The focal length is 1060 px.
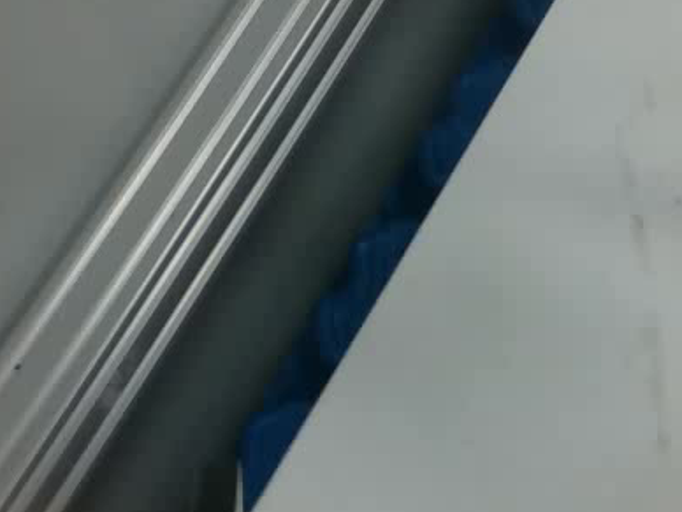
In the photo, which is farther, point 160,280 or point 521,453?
point 160,280

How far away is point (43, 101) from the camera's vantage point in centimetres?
52.7

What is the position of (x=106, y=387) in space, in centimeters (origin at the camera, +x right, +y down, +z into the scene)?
(-11.9, 6.7, 53.2)

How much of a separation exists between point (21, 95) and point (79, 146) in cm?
4.5

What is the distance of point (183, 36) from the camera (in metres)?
0.586

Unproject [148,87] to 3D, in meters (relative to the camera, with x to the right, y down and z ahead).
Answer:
(-0.104, -0.091, 0.575)

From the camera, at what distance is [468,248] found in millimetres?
489

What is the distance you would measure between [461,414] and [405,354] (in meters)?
0.038

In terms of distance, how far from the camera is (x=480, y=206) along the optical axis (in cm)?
49.7

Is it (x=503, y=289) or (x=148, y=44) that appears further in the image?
(x=148, y=44)

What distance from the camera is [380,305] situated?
1.598 feet

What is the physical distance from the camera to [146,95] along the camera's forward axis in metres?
0.574

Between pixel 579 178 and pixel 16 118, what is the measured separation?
0.269m

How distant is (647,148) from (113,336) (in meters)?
0.272

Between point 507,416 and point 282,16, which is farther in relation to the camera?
point 282,16

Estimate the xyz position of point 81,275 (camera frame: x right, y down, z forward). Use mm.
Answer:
(-133, 10, 540)

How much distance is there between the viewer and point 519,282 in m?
0.475

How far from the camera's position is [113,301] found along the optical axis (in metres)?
0.535

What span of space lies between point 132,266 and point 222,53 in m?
0.131

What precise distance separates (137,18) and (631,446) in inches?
12.88

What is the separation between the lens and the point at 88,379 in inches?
20.78
